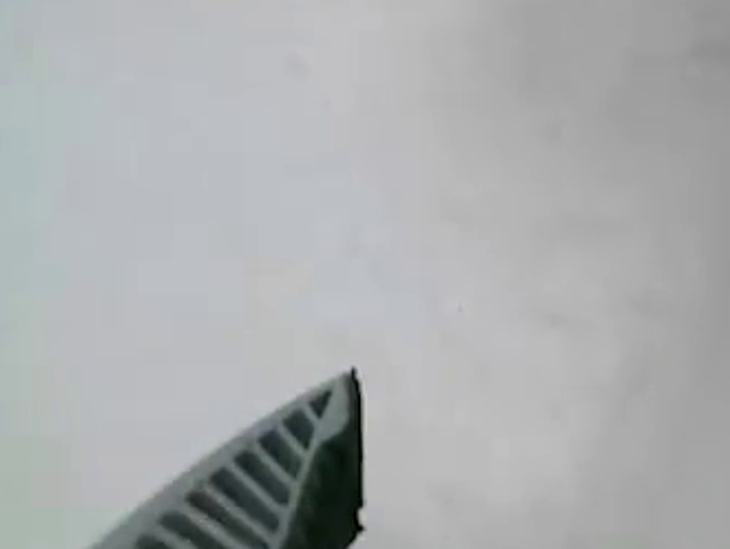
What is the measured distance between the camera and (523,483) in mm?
244

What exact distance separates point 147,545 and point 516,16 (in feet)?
0.617

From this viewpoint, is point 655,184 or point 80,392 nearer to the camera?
point 655,184

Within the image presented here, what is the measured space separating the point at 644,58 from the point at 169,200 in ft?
0.538

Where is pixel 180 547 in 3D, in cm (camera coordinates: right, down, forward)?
(-1.8, 2.7, 10.1)

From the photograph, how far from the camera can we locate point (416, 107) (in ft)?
0.886

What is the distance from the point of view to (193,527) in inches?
4.07

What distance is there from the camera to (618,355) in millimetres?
234

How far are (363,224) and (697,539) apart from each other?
119 millimetres

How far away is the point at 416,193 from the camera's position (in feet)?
0.880

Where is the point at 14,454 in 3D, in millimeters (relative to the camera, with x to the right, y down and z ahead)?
(-124, 64, 369)

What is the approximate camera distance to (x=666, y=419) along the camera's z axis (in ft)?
0.742

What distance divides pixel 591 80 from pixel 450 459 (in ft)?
0.332

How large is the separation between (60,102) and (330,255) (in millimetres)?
140

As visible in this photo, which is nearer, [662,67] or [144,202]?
[662,67]

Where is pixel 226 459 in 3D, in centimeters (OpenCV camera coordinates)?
(-1.5, 2.0, 11.3)

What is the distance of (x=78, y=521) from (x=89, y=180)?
0.115m

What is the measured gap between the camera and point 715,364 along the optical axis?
22.0 centimetres

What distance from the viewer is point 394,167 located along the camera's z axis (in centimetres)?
27.3

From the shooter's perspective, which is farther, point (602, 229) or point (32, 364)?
point (32, 364)

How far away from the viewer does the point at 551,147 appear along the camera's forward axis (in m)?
0.245
